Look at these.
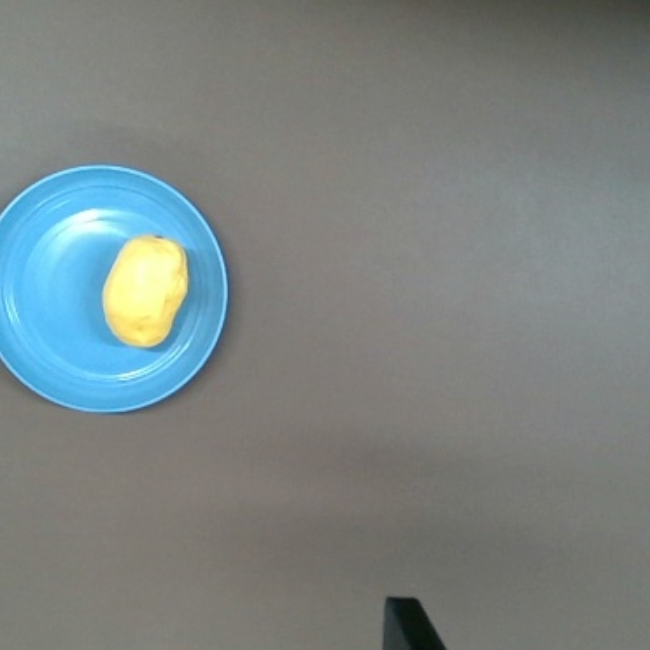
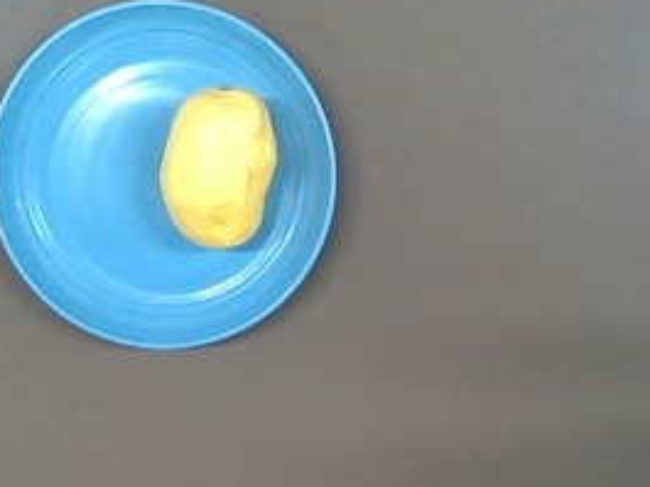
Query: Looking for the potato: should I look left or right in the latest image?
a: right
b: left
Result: b
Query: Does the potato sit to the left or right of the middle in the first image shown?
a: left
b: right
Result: a
